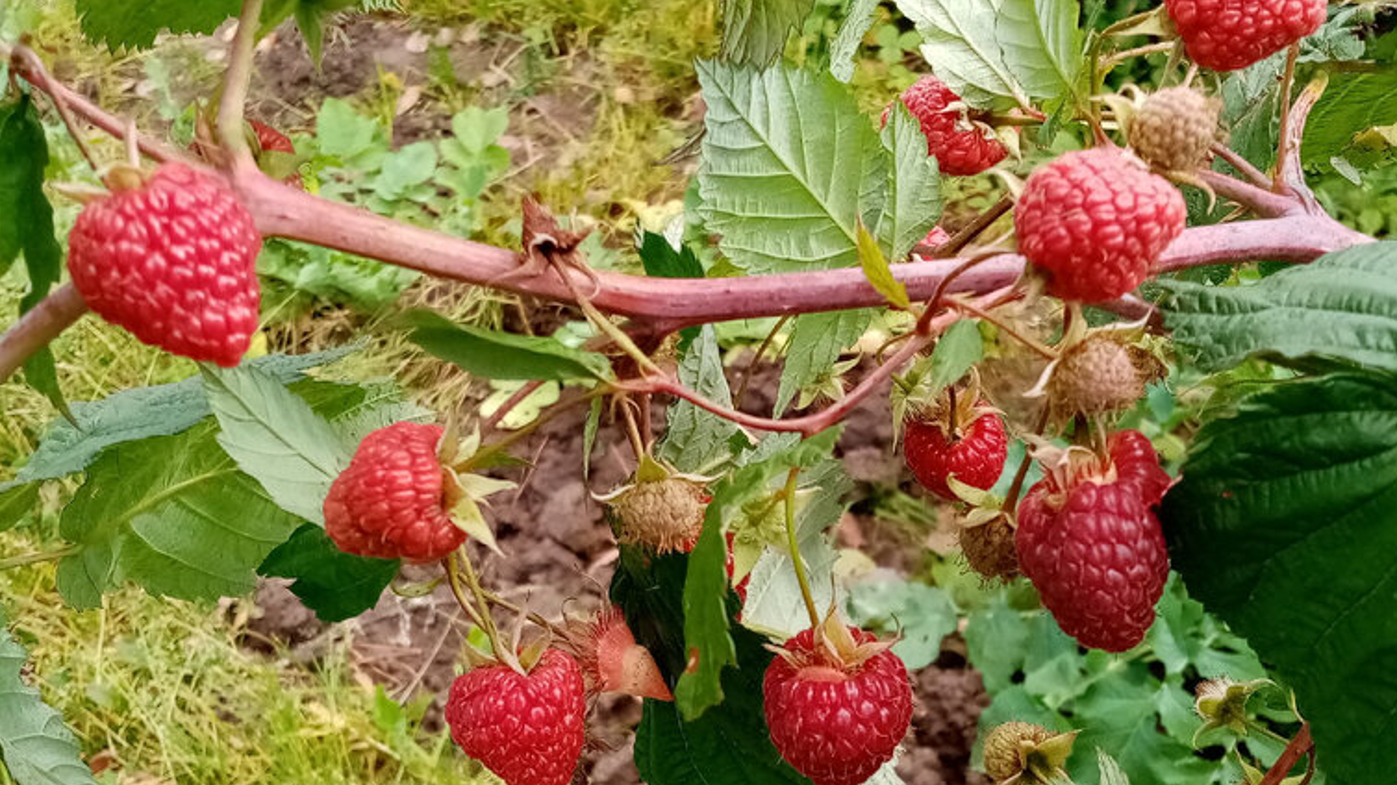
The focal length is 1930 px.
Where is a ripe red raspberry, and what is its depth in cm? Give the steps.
Location: (171, 265)
Edge pixels: (91, 202), (252, 332)
Size in the image = sqrt((252 - 91)^2 + (332 - 202)^2) = 207 px
Real size ≈ 2.1 cm
Distance from the camera = focal length * real size / size in the image = 1930 * 2.1 / 207 = 19.6 cm
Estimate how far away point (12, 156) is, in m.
0.227
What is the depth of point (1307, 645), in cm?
20.6
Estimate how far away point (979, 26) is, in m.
0.250
